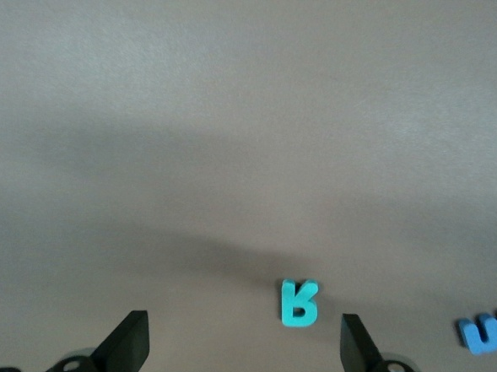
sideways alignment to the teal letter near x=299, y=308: 3.5 cm to the right
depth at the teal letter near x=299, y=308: 23.8 cm
